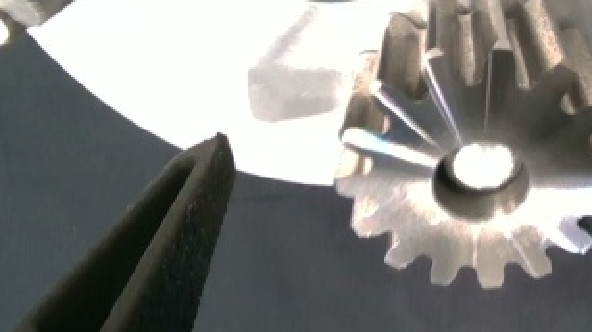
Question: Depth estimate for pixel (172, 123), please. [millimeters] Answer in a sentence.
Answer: The depth at pixel (172, 123) is 146mm.

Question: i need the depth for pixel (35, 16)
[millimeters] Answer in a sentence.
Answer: Relative to the camera, pixel (35, 16) sits at a depth of 106mm.

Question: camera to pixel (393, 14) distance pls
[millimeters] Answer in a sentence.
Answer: The estimated depth of pixel (393, 14) from the camera is 120mm.

